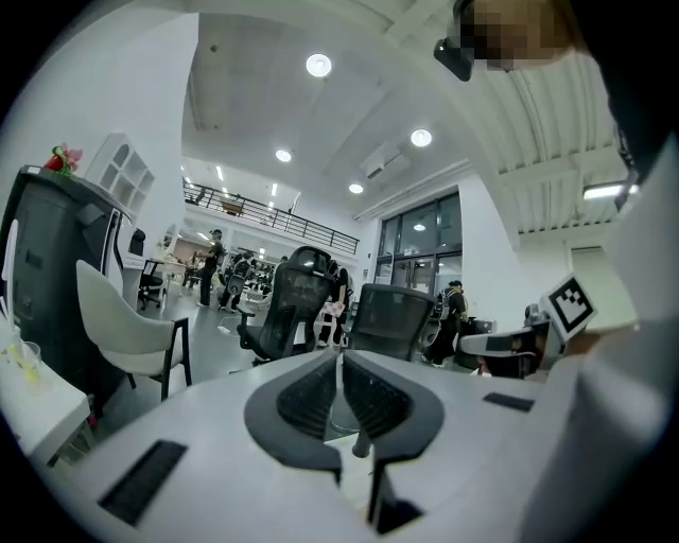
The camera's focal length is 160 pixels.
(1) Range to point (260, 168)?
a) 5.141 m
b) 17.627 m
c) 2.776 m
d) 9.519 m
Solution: a) 5.141 m
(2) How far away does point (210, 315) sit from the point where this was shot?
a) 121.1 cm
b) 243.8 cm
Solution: b) 243.8 cm
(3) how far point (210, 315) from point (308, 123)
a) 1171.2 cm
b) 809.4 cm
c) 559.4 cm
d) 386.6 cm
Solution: c) 559.4 cm
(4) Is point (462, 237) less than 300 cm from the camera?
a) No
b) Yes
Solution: a) No
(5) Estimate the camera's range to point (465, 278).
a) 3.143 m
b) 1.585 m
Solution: a) 3.143 m
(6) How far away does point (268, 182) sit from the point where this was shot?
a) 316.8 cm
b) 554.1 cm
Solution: b) 554.1 cm
